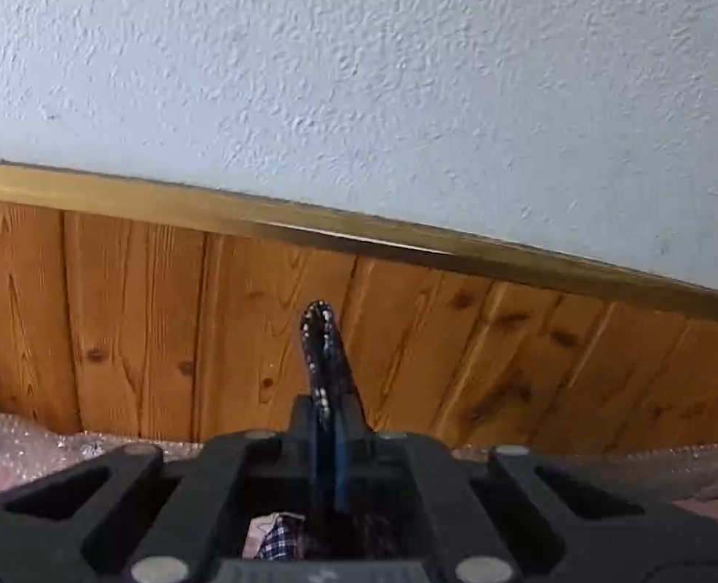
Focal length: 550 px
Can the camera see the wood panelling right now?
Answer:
Yes
